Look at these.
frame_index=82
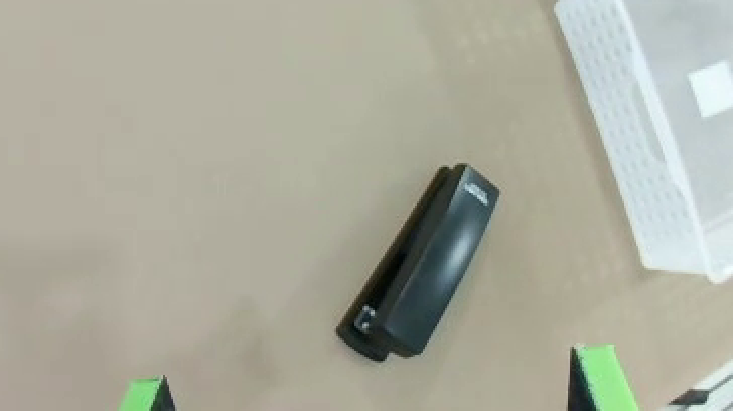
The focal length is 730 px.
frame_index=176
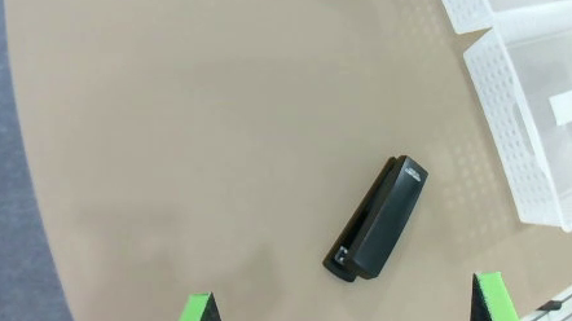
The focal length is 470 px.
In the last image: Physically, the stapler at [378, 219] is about 121mm in length.
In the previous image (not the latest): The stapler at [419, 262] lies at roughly 378mm from the camera.
